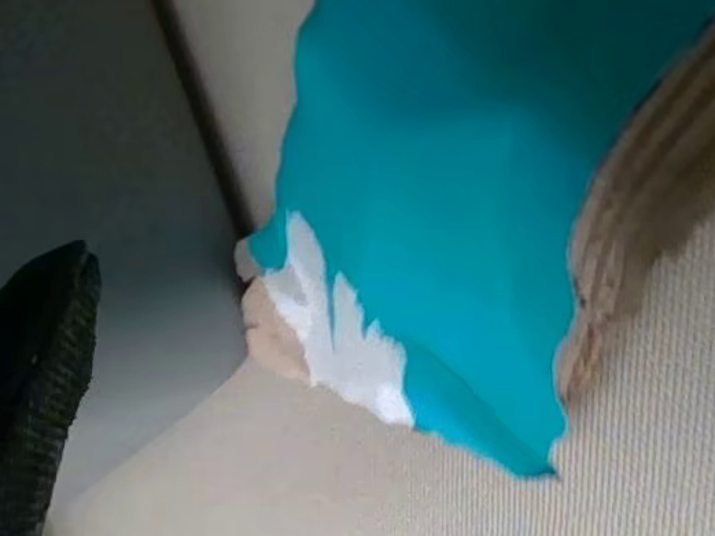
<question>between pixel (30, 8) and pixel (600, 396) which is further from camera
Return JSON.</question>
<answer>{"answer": "pixel (30, 8)"}</answer>
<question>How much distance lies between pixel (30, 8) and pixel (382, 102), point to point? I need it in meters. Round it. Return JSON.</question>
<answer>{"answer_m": 0.13}</answer>
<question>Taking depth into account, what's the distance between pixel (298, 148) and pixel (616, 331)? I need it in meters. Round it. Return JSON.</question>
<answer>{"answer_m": 0.08}</answer>
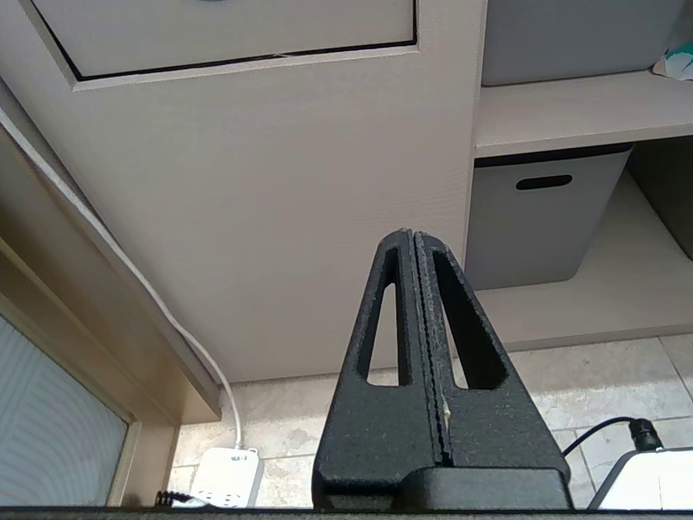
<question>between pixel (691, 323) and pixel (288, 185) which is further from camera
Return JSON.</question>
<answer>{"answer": "pixel (691, 323)"}</answer>
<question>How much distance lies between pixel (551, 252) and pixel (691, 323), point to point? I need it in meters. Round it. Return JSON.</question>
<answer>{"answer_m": 0.28}</answer>
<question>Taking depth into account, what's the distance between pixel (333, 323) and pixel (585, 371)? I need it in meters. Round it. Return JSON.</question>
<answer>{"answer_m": 0.45}</answer>
